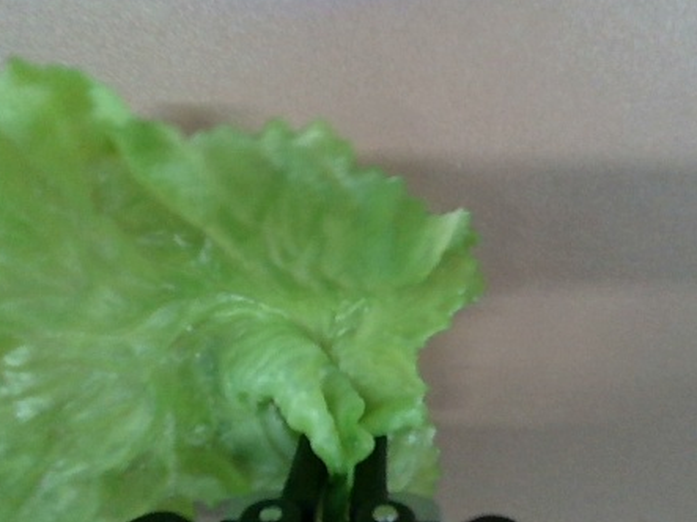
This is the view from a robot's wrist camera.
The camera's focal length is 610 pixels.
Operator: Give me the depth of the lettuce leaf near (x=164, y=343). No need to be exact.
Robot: 14 centimeters from the camera.
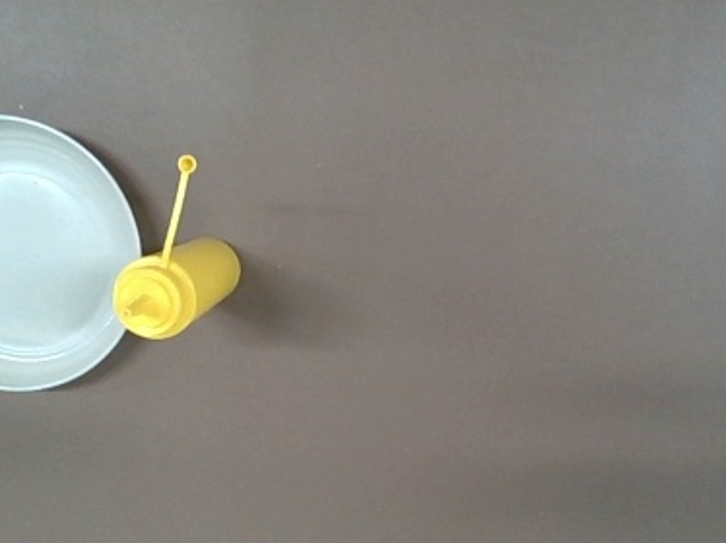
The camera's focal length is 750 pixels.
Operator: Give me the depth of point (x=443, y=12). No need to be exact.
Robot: 53 centimeters from the camera.
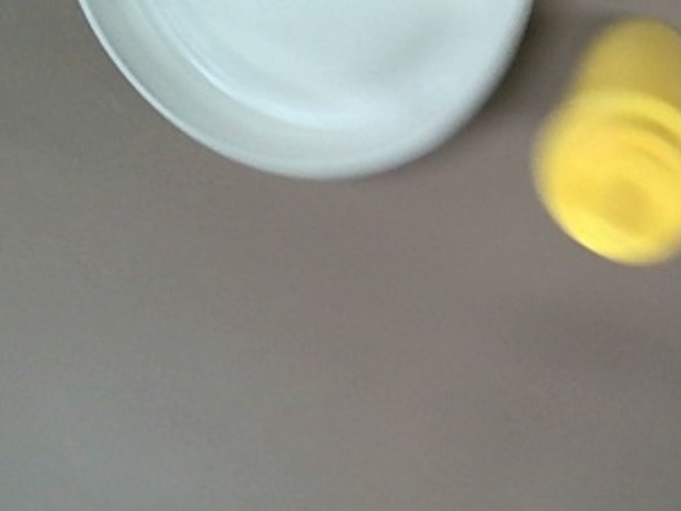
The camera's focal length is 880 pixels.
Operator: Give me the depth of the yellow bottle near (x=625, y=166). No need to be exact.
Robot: 23 centimeters from the camera.
